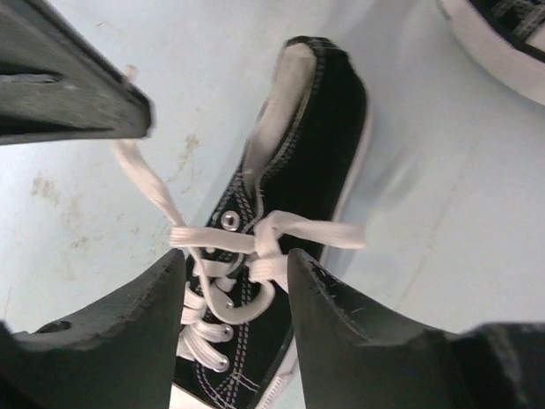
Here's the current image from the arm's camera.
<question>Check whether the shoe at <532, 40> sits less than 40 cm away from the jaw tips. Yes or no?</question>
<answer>yes</answer>
